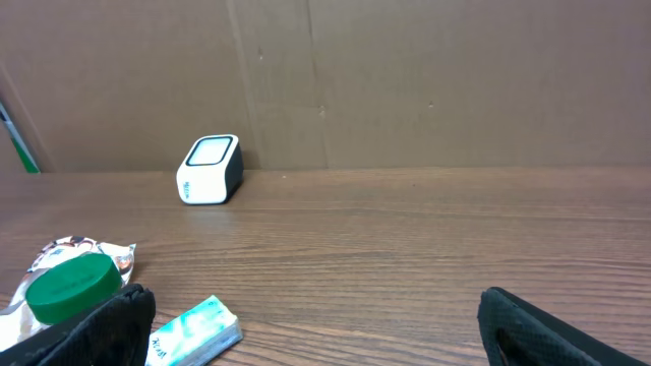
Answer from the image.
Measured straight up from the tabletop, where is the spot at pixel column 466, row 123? 79 mm
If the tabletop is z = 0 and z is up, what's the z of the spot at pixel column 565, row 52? 181 mm
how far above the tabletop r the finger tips 184 mm
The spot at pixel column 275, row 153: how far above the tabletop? 33 mm
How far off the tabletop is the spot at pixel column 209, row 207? 0 mm
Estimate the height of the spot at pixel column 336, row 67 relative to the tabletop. 189 mm
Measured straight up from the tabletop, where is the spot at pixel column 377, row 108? 114 mm
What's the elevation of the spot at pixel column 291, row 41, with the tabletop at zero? 238 mm
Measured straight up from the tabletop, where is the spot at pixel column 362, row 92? 143 mm
